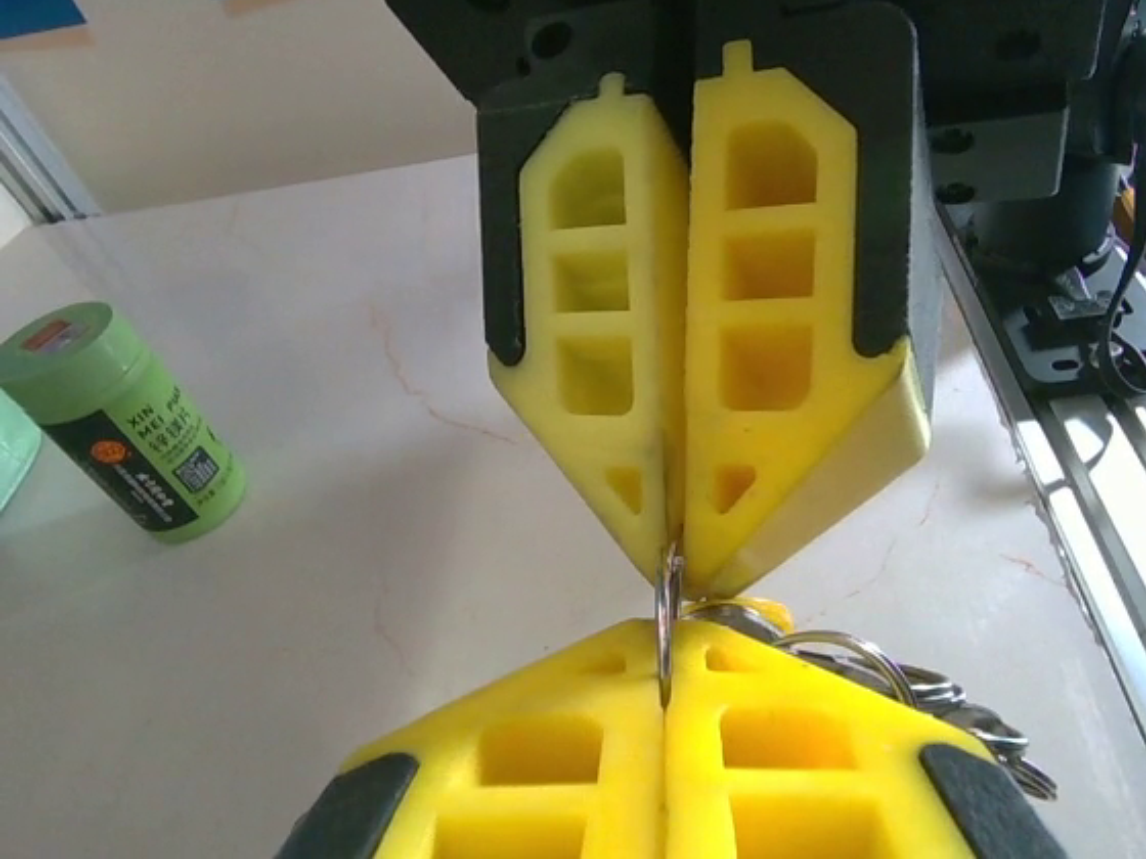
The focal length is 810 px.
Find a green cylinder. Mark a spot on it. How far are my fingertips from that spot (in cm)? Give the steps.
Where the fingertips would meet: at (669, 666), depth ≈ 9.4 cm
Green cylinder: at (78, 369), depth ≈ 31.2 cm
Forward = object depth - fingertip depth = 31.2 - 9.4 = 21.8 cm
Right of the fingertips ≈ -22.7 cm
Down from the fingertips ≈ -3.4 cm
Total distance = sqrt(forward^2 + right^2 + down^2) = sqrt(21.8^2 + (-22.7)^2 + (-3.4)^2) = 31.7 cm
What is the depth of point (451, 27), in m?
0.121
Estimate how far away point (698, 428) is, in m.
0.094
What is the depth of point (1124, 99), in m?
0.310
